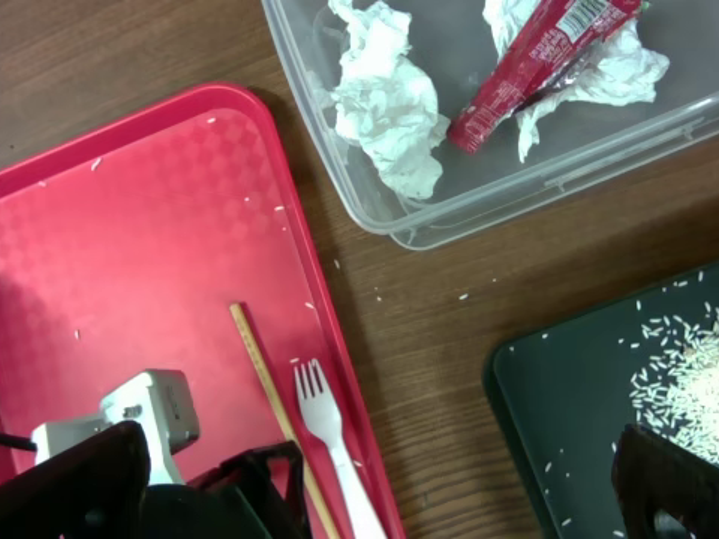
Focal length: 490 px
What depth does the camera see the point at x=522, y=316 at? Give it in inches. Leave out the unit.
12.5
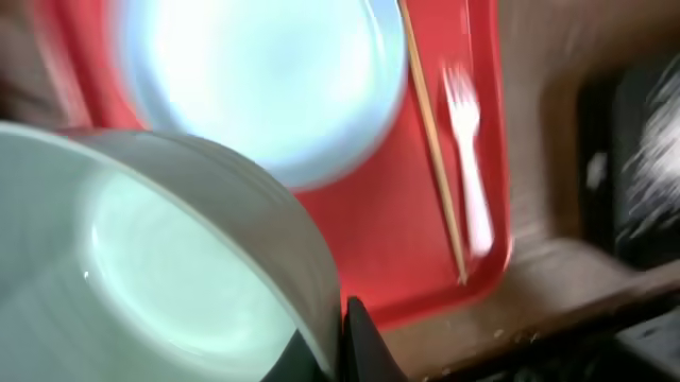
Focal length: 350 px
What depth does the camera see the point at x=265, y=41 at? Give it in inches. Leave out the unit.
9.4
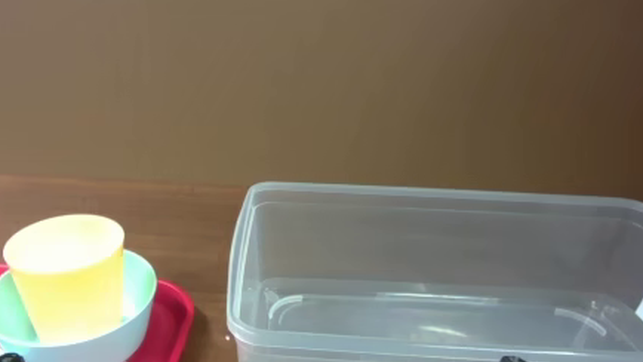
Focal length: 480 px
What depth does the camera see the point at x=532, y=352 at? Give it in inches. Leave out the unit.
9.0
